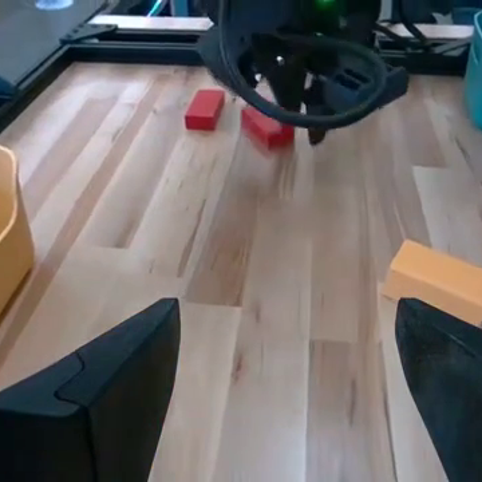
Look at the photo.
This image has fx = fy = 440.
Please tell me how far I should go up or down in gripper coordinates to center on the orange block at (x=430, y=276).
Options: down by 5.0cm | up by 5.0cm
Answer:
down by 5.0cm
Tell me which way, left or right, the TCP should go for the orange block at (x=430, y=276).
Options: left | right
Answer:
right
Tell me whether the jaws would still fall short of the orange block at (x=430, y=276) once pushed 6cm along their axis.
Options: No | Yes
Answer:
Yes
